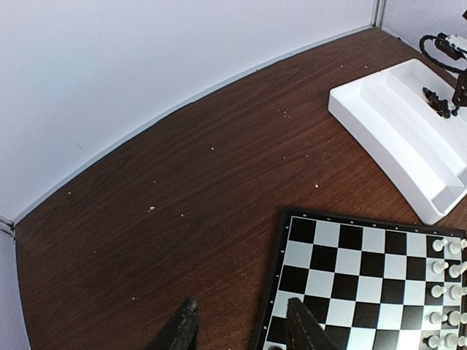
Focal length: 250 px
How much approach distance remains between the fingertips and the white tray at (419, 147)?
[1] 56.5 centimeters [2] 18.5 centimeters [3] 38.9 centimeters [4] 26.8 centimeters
4
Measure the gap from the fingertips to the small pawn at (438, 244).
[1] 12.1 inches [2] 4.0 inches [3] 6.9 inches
1
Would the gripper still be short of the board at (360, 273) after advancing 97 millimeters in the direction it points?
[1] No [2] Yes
2
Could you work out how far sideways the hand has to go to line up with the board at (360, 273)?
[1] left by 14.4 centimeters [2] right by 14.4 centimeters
2
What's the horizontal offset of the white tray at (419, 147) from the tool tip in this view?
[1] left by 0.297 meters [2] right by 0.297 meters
2
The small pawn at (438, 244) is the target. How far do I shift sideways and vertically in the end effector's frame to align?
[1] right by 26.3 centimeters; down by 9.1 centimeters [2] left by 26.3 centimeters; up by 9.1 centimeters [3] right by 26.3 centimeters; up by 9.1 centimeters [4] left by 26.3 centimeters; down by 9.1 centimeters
1
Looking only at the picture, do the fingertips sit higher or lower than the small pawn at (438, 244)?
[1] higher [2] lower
2
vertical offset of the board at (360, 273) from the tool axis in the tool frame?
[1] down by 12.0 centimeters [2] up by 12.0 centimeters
1
